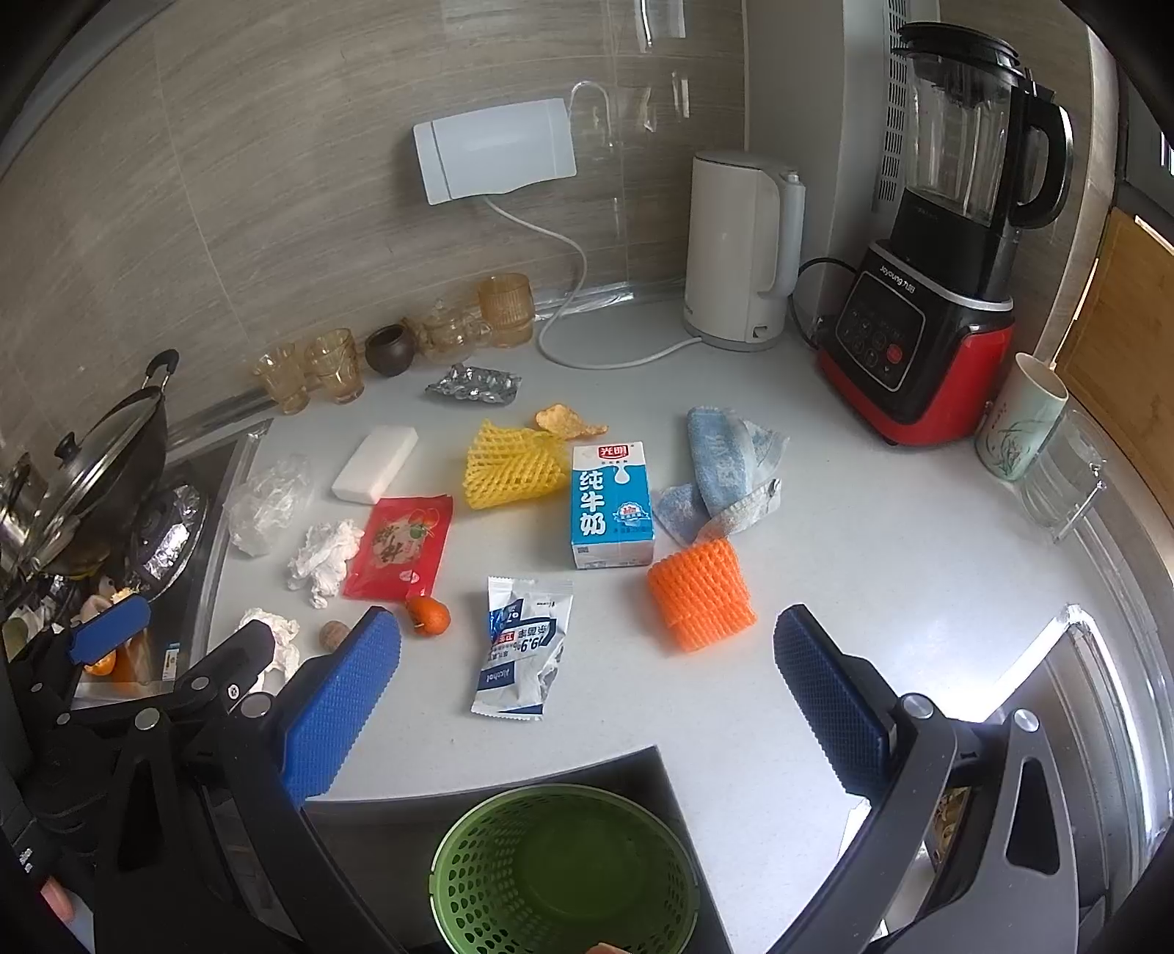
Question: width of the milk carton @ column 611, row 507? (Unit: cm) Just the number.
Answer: 6.5

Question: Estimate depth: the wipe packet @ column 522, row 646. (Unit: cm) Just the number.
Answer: 30.6

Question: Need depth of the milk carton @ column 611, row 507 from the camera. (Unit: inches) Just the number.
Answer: 14.1

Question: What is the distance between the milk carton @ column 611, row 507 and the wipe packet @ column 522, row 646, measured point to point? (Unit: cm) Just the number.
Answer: 12.9

